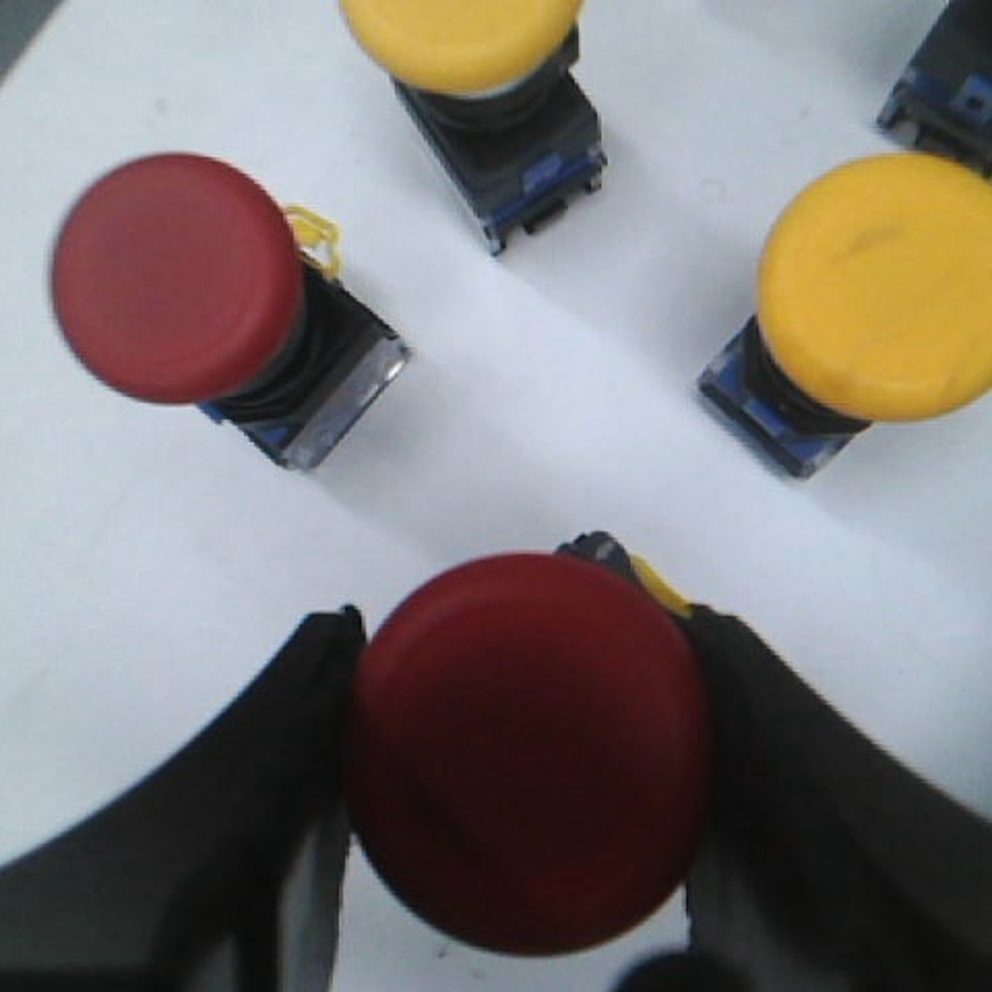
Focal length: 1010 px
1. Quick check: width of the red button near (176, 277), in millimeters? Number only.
37
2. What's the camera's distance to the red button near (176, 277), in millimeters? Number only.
151
